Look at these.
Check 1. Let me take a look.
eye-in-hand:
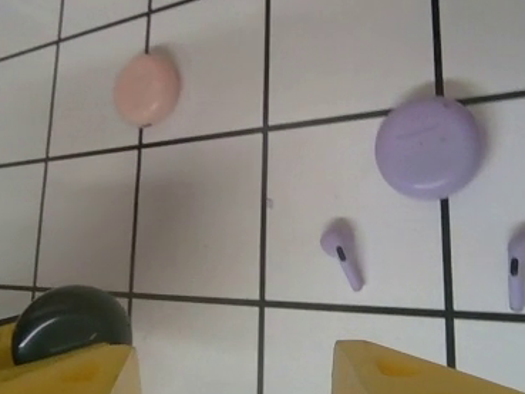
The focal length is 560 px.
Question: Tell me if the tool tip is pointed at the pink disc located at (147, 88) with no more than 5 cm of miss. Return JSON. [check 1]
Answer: {"result": false}

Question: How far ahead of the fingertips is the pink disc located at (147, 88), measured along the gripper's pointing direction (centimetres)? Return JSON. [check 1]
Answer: {"result_cm": 28.7}

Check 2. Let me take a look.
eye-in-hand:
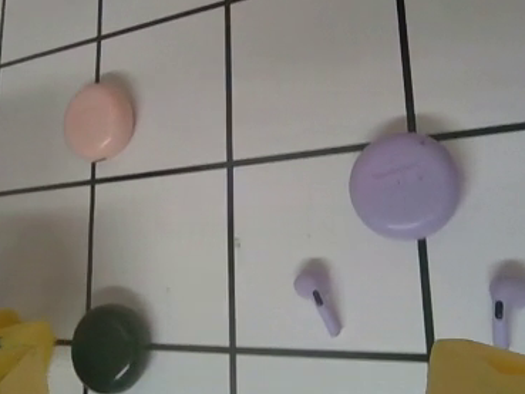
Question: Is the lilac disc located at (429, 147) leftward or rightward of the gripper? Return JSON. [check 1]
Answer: {"result": "right"}

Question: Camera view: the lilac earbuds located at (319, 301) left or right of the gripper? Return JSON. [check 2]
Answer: {"result": "right"}

